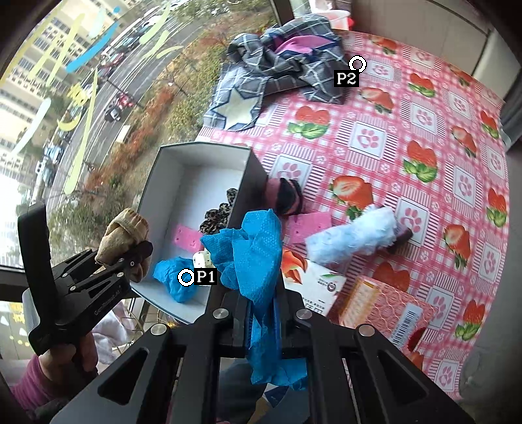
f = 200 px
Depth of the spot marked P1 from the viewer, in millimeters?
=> 314
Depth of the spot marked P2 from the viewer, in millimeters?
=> 341
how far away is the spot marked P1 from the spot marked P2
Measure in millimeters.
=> 619
